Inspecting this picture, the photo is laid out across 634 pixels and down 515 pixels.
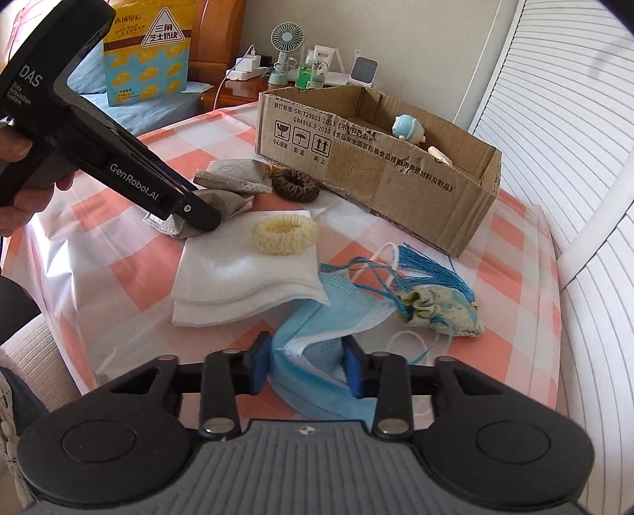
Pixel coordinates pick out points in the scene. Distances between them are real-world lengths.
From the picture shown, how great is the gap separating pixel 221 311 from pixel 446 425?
140 mm

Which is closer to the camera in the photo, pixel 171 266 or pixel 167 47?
pixel 171 266

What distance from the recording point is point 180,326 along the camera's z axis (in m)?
0.166

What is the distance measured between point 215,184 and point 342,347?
17.8cm

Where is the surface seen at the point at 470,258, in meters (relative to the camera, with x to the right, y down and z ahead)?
(0.163, -0.013, 0.265)

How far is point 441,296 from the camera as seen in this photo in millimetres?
186

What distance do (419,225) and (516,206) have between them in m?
0.278

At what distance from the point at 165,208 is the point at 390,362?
0.127 meters

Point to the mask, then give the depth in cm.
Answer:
[317,356], 11.8 cm

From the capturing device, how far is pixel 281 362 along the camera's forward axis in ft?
0.400

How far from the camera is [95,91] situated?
64.5 cm

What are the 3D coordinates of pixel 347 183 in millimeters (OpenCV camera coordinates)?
(39, -85, 276)

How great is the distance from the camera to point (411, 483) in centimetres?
4.0

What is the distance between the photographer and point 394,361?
3.47 inches

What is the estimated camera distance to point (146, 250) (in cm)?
20.0

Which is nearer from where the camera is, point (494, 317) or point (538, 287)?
point (494, 317)

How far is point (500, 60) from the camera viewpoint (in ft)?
2.052

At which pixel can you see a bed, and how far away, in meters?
(158, 106), 0.597 meters

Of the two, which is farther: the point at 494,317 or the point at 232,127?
the point at 232,127
